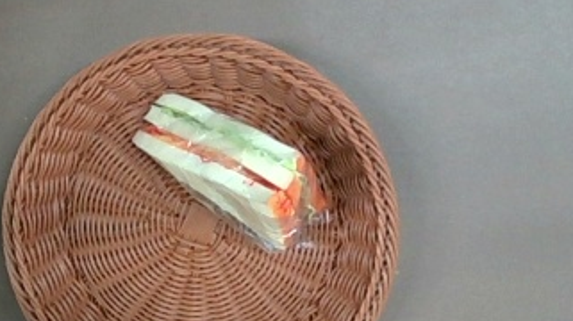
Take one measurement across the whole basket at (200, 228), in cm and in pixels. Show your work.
Real size ≈ 29.1 cm
Edges: (4, 228), (397, 228)
Size in pixels = 397 - 4 = 393 px
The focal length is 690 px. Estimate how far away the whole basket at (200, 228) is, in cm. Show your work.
Distance = focal length · real size / size in pixels = 690 · 29.1 / 393 = 51.1 cm
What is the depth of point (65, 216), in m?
0.559
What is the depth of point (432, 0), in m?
0.535
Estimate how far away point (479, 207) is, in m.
0.552
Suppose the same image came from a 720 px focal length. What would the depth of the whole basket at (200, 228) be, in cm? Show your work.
Distance = focal length · real size / size in pixels = 720 · 29.1 / 393 = 53.3 cm
